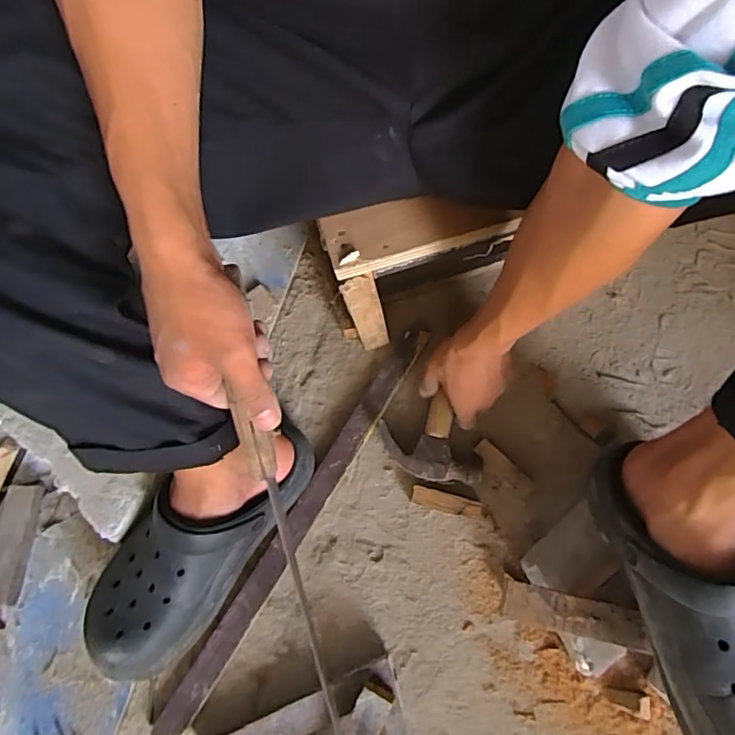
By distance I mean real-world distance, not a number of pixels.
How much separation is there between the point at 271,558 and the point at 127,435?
211mm

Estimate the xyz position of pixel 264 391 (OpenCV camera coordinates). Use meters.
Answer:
(-0.065, 0.015, 0.343)

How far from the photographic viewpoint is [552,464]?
59.1 centimetres

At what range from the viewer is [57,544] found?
61.8 cm

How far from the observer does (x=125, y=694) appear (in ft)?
1.863

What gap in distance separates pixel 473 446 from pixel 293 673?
30.2 centimetres

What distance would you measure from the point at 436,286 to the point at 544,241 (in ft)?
1.144

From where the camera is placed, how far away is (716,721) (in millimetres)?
344

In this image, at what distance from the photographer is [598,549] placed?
0.476 meters

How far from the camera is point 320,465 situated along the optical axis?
610 mm

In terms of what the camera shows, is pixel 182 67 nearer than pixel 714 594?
Yes

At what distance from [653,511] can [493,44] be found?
35.8cm

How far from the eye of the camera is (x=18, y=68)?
1.057ft

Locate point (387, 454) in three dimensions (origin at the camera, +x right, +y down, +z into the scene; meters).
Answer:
(0.026, 0.101, 0.618)

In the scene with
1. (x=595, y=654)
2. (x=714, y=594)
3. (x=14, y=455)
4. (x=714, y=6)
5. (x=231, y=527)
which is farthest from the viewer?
(x=14, y=455)

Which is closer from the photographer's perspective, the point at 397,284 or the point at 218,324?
the point at 218,324

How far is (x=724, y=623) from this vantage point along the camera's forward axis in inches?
13.90

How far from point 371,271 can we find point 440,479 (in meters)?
0.254

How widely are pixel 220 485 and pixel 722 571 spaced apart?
16.84 inches

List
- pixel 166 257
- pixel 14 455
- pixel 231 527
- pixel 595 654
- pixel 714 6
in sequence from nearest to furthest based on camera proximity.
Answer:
1. pixel 714 6
2. pixel 166 257
3. pixel 595 654
4. pixel 231 527
5. pixel 14 455

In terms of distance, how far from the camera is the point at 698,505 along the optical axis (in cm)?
35.0

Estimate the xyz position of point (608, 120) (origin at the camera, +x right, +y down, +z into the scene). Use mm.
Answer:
(103, -106, 207)
